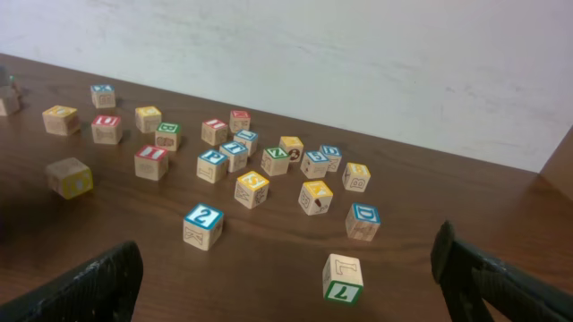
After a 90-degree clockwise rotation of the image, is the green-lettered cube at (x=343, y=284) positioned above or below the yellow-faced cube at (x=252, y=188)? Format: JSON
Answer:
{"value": "below"}
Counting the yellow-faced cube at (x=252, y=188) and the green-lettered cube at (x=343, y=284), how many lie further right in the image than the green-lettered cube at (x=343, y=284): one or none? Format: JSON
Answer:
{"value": "none"}
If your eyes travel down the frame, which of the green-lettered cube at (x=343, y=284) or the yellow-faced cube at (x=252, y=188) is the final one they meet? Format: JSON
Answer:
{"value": "the green-lettered cube"}
